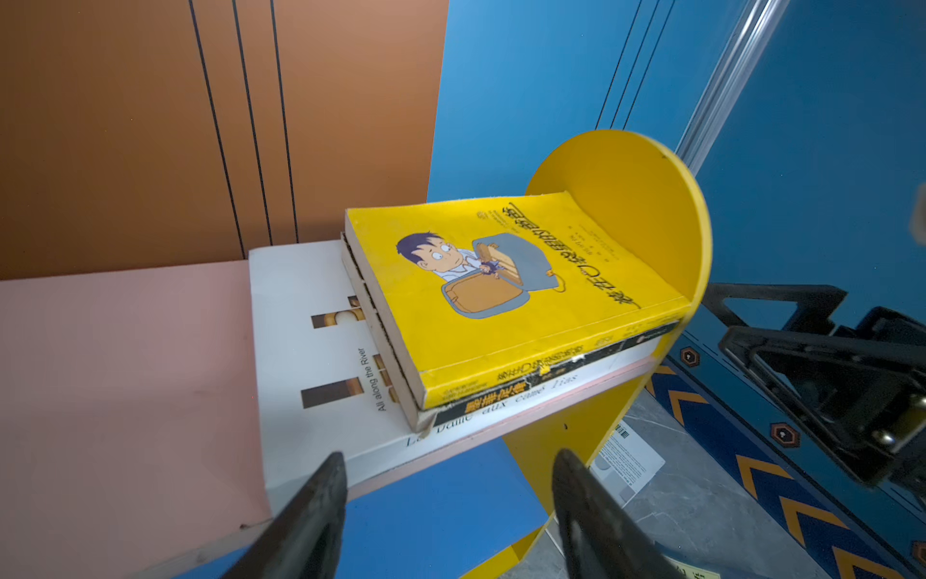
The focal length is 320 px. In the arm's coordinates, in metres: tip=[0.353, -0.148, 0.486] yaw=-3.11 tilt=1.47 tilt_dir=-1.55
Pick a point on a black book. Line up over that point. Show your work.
Black book: at (491, 398)
Where the gripper would land: (420, 570)
Gap right in the image ≈ 0.029 m
Gap up in the image ≈ 0.058 m
Image right, in the arm's axes = (cos(yaw), sin(yaw)) = (cos(-3.11), sin(-3.11)) = (-1.000, -0.032)
Image up, in the arm's axes = (-sin(yaw), cos(yaw)) = (0.032, -1.000)
Move = gap right * image right + gap up * image up = 0.029 * (-1.000, -0.032) + 0.058 * (0.032, -1.000) = (-0.027, -0.059) m
Goal = tip + move = (0.353, -0.148) + (-0.027, -0.059) = (0.326, -0.207) m
Length of the move = sqrt((-0.027)^2 + (-0.059)^2) = 0.065 m
Lined up already (within 0.02 m)? 0.065 >= 0.02, so no
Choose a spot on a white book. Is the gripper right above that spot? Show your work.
White book: at (300, 310)
Where the gripper would land: (420, 570)
Gap right in the image ≈ -0.084 m
Gap up in the image ≈ 0.107 m
Image right, in the arm's axes = (cos(yaw), sin(yaw)) = (cos(-3.11), sin(-3.11)) = (-1.000, -0.032)
Image up, in the arm's axes = (-sin(yaw), cos(yaw)) = (0.032, -1.000)
Move = gap right * image right + gap up * image up = -0.084 * (-1.000, -0.032) + 0.107 * (0.032, -1.000) = (0.087, -0.104) m
Goal = tip + move = (0.353, -0.148) + (0.087, -0.104) = (0.440, -0.252) m
Length of the move = sqrt(0.087^2 + (-0.104)^2) = 0.136 m
Lined up (within 0.02 m)? 0.136 >= 0.02, so no
